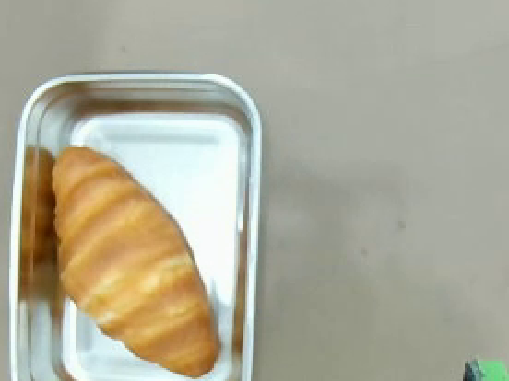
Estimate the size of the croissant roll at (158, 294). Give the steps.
Actual span ≈ 12.9 cm
Opposite edges: (53, 190), (217, 352)
Apparent span = √((217 − 53)² + (352 − 190)²) = 231 px
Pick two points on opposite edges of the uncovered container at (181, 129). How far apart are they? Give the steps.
Actual span ≈ 13.4 cm
Opposite edges: (12, 248), (257, 257)
Apparent span = √((257 − 12)² + (257 − 248)²) = 245 px
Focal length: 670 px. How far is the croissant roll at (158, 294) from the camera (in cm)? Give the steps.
Depth = focal length × actual span / apparent span = 670 × 12.9 / 231 = 37.4 cm
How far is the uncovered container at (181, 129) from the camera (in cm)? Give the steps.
Depth = focal length × actual span / apparent span = 670 × 13.4 / 245 = 36.6 cm
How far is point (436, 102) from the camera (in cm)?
38.0
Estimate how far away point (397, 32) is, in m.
0.381
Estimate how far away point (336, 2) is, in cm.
38.2
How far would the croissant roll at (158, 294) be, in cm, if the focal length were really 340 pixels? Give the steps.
Depth = focal length × actual span / apparent span = 340 × 12.9 / 231 = 19.0 cm
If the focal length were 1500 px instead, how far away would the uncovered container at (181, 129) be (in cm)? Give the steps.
Depth = focal length × actual span / apparent span = 1500 × 13.4 / 245 = 82.0 cm
